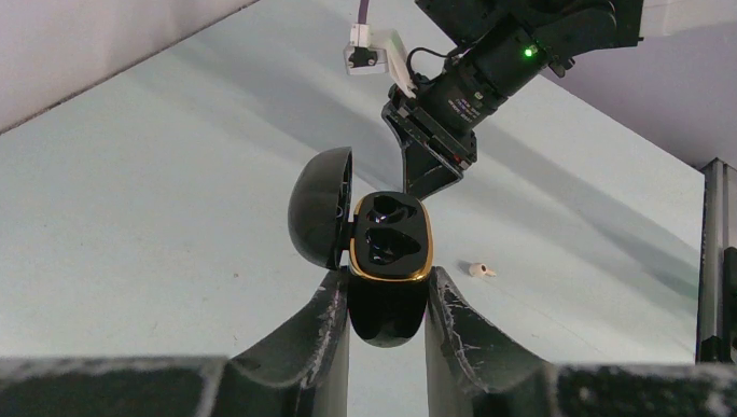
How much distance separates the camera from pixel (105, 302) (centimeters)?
37.4 centimeters
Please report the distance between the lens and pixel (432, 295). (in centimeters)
11.6 centimeters
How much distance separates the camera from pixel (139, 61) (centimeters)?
54.7 centimeters
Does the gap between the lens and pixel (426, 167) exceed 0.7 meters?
no
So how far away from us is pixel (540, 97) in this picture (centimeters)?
71.6 centimeters
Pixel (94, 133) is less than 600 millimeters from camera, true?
yes
